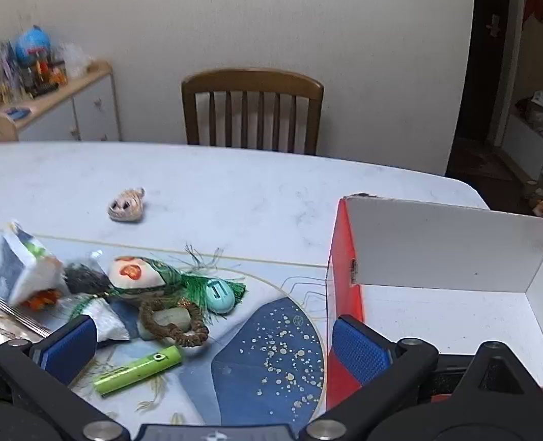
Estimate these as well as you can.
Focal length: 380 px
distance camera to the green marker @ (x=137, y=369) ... 11.6 in
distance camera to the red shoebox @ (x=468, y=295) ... 16.2 in
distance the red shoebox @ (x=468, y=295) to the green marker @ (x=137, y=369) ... 14.7 in
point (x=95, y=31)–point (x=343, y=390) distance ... 55.0 in
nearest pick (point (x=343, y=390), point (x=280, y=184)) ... Point (x=343, y=390)
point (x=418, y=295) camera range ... 16.2 in
